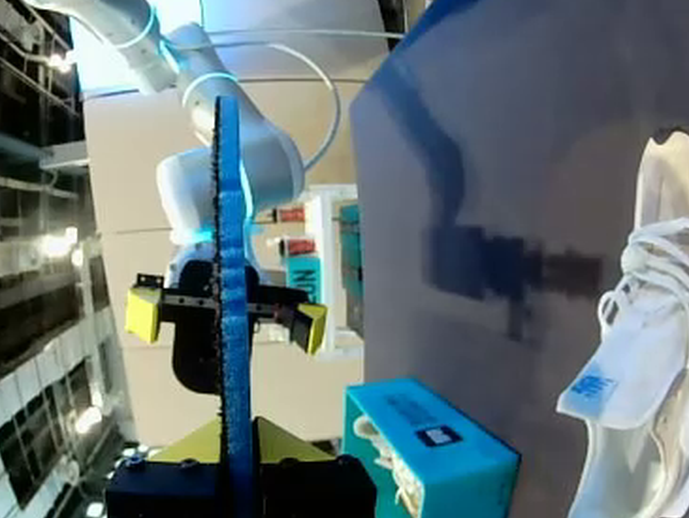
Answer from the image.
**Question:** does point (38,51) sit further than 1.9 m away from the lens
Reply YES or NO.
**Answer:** YES

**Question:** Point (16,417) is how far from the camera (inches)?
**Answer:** ~161.3 in

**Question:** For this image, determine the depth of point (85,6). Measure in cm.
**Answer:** ~31.8 cm

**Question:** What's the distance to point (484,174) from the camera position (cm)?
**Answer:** ~51.0 cm

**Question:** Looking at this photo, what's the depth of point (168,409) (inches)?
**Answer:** ~92.3 in

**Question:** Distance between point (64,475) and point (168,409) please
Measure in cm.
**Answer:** ~542.9 cm

